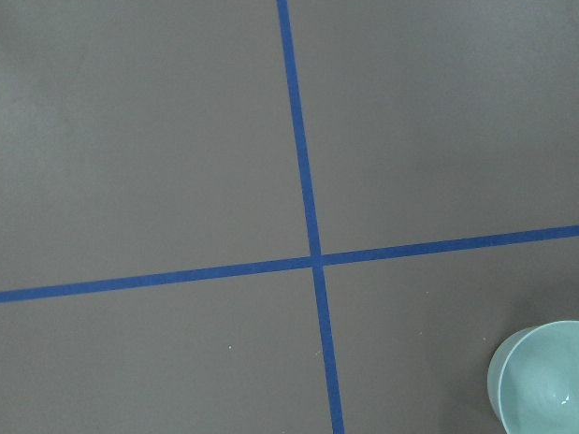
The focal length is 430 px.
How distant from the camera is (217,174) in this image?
402 millimetres

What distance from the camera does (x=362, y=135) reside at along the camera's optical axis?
16.02 inches

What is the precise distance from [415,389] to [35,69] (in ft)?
1.511

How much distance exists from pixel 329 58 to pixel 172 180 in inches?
7.42

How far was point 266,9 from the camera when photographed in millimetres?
420

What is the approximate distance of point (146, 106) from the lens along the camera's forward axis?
16.09 inches

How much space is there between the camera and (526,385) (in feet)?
1.256

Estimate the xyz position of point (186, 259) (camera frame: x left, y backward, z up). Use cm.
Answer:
(9.4, -39.4, -3.9)

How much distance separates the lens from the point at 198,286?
39.2 centimetres

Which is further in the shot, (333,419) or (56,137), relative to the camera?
(56,137)

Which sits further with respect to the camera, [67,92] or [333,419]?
[67,92]

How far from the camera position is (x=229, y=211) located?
0.399 metres

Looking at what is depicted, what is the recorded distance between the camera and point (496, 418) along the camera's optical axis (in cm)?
38.1

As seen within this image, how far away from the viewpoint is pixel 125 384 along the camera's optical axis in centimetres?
38.2

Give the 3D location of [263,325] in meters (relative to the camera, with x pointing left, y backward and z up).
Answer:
(0.023, -0.388, -0.097)

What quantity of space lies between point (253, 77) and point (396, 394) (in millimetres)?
318

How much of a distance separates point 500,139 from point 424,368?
0.222 m

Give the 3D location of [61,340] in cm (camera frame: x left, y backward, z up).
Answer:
(20.4, -38.6, -11.1)

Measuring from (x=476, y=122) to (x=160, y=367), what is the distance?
1.200 ft

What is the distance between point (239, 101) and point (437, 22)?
0.205m
